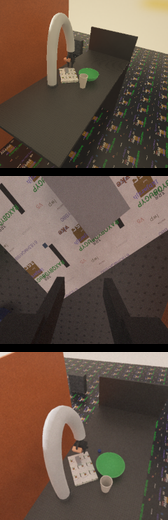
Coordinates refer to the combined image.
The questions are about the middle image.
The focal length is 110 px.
The distance between the lens and the block at 89,200 is 61mm.
Looking through the camera, the point at 82,323 is about 146mm away.
Measured in 3D, the distance from the block at 89,200 to the point at 82,323 is 147mm.
Depth comparison of the point at 63,336 and the point at 38,268: the farther is the point at 63,336.
As far as I can tell, the point at 167,198 is 85mm from the camera.
